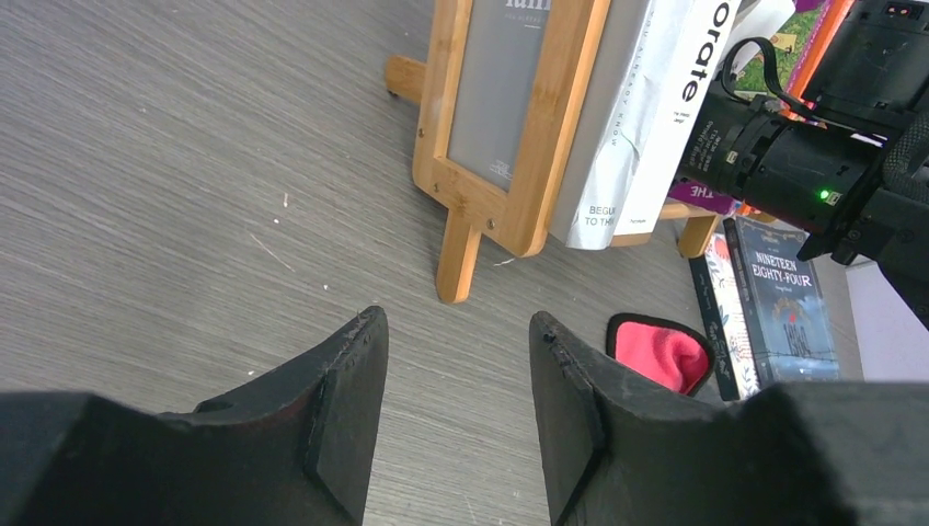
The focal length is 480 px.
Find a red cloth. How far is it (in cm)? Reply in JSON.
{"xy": [660, 351], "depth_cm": 47.5}
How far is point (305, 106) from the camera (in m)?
0.36
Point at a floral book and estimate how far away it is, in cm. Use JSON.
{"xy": [711, 267], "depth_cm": 54.9}
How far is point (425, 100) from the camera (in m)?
0.36
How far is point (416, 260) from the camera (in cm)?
37.0
